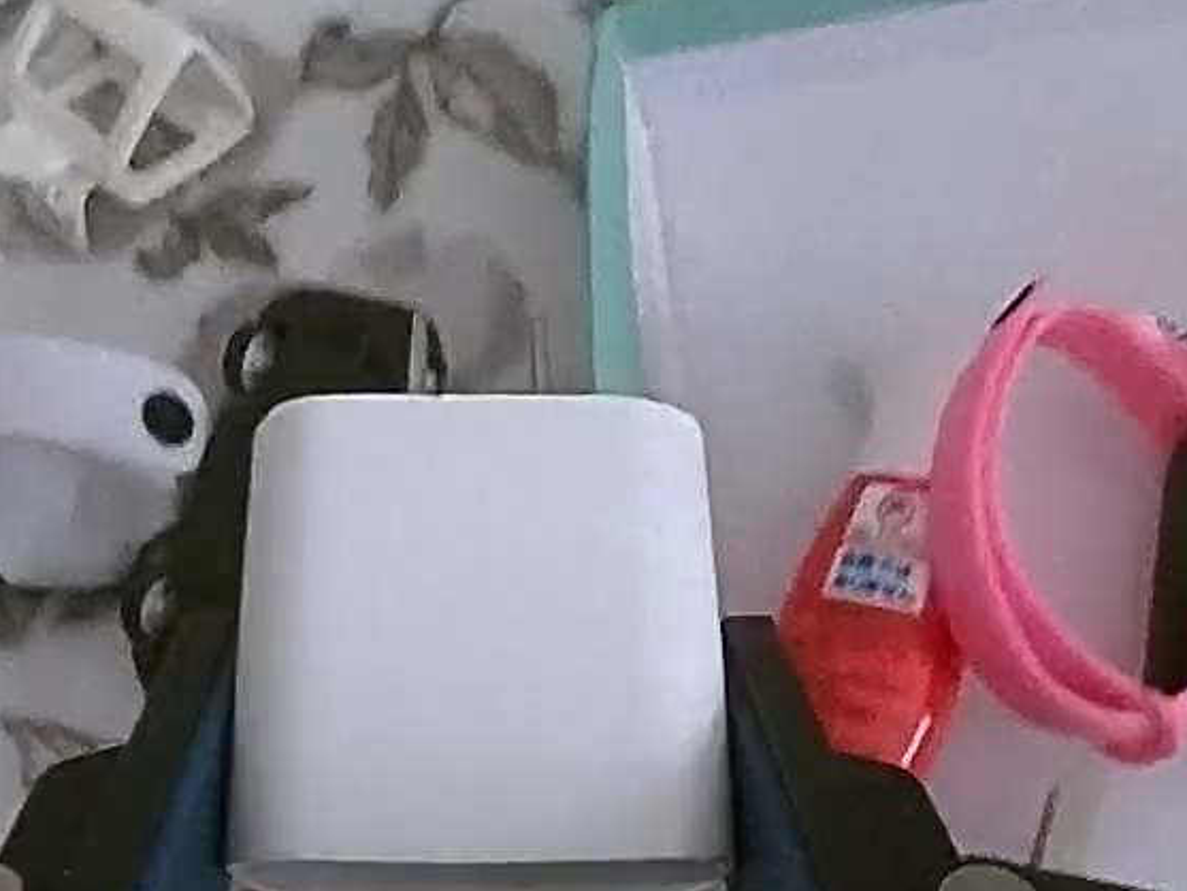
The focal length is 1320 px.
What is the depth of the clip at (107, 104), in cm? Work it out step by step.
Real size ≈ 4.8 cm
Edge pixels: (25, 204), (178, 21)
Size in the image = sqrt((178 - 25)^2 + (204 - 21)^2) = 239 px
Distance = focal length * real size / size in the image = 1320 * 4.8 / 239 = 26.5 cm
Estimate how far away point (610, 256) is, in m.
0.20
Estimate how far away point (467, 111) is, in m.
0.25
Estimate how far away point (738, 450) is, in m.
0.20
